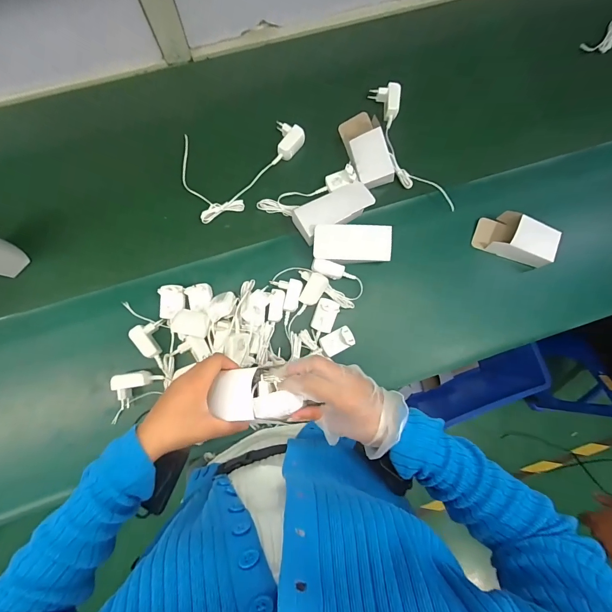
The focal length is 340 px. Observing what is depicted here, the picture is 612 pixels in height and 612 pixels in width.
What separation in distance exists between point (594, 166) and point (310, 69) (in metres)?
0.672

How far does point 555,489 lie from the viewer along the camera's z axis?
1220 millimetres

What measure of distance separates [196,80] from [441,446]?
78.8cm

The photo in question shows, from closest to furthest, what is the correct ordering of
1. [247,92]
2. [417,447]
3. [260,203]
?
1. [417,447]
2. [260,203]
3. [247,92]

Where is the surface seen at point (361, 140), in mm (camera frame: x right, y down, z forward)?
(105, -315, 640)

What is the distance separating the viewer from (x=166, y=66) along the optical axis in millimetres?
680

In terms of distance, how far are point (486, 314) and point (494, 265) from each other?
10.4 cm

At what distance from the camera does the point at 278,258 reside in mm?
641

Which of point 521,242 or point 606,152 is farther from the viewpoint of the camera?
point 606,152

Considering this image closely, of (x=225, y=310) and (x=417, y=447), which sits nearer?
(x=417, y=447)

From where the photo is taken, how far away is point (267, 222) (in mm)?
670

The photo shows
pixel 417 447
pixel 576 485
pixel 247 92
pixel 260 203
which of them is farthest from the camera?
pixel 576 485

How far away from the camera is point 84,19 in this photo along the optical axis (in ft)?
1.972

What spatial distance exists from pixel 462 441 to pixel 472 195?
49.4 cm

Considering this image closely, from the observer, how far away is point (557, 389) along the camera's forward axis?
1.548 meters

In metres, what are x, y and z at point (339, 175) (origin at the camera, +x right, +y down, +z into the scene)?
(0.065, -0.252, 0.651)

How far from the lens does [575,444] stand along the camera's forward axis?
1.455 m

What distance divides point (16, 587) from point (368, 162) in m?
0.721

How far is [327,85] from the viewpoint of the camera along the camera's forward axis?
74.3cm

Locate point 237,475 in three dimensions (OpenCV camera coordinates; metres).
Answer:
(-0.085, 0.208, 0.413)

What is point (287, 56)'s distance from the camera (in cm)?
72.7

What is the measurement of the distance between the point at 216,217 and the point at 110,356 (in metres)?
0.323

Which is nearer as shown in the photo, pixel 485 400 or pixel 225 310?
pixel 225 310
